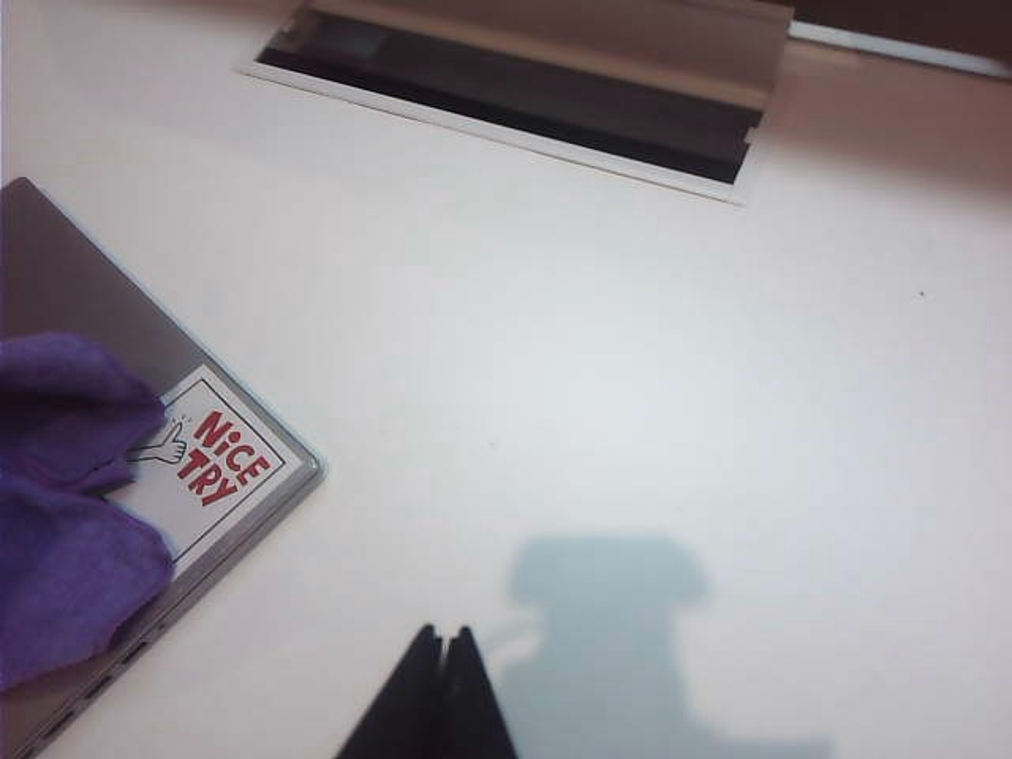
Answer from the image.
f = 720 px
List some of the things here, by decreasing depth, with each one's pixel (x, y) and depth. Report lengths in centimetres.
1. gray laptop: [225, 472], 37.2 cm
2. purple cloth: [75, 565], 34.6 cm

